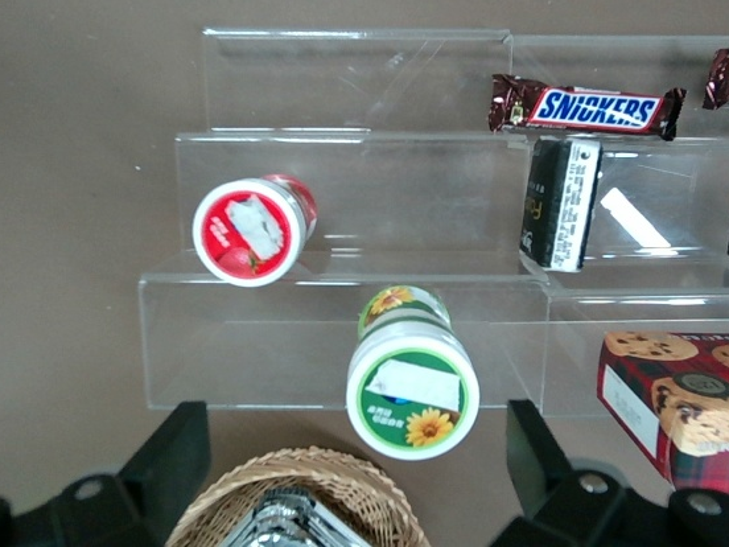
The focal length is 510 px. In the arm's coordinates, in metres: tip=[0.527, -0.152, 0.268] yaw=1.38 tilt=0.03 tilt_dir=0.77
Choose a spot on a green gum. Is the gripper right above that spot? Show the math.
Green gum: at (412, 386)
Where the gripper would land: (365, 341)
Offset right in the picture ≈ 0.019 m
Offset up in the picture ≈ -0.017 m
Picture right, in the arm's axes = (cos(yaw), sin(yaw)) = (cos(1.38), sin(1.38)) = (0.190, 0.982)
Picture up, in the arm's axes = (-sin(yaw), cos(yaw)) = (-0.982, 0.190)
Move = offset right · picture right + offset up · picture up = 0.019 · (0.190, 0.982) + (-0.017) · (-0.982, 0.190) = (0.020, 0.015) m
Target = tip + move = (0.527, -0.152) + (0.020, 0.015) = (0.547, -0.137) m
Length of the move = √(0.020² + 0.015²) = 0.025 m
Lined up (within 0.02 m)? 0.025 ≥ 0.02, so no
